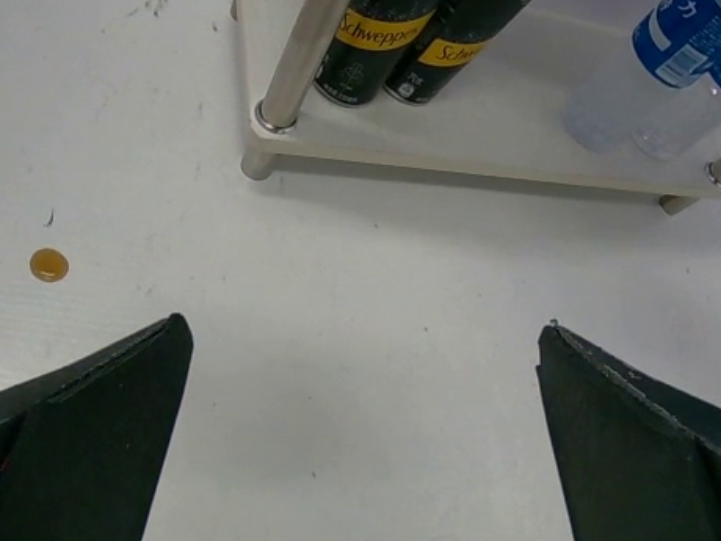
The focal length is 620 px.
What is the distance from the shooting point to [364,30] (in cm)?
39.1

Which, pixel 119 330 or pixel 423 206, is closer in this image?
pixel 119 330

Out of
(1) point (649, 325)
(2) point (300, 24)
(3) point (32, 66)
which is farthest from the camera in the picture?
(1) point (649, 325)

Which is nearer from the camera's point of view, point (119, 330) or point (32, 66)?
point (119, 330)

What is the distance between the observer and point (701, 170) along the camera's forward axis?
0.602m

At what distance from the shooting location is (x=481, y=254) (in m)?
0.535

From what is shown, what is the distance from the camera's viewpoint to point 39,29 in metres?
0.463

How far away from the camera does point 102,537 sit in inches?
4.27

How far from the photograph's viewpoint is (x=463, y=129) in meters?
0.497

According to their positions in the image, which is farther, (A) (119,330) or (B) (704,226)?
(B) (704,226)

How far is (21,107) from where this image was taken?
0.434 metres

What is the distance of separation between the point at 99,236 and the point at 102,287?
3.7 centimetres

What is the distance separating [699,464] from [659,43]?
46.5 centimetres

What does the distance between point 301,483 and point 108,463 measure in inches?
12.25

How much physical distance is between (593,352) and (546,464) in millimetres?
394

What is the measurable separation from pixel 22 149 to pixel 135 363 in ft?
1.209

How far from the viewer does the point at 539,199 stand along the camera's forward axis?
1.932 ft

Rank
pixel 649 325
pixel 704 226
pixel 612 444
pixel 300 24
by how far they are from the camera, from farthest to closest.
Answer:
pixel 704 226, pixel 649 325, pixel 300 24, pixel 612 444

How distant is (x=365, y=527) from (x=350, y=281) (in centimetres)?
17.6

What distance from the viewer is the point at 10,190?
41.0cm

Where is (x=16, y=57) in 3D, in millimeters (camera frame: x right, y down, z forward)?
(-248, -154, 448)

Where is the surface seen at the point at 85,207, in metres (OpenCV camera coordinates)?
(-0.187, -0.043, 0.423)

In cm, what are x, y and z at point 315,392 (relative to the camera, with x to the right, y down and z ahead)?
(-3.1, 8.5, 43.1)
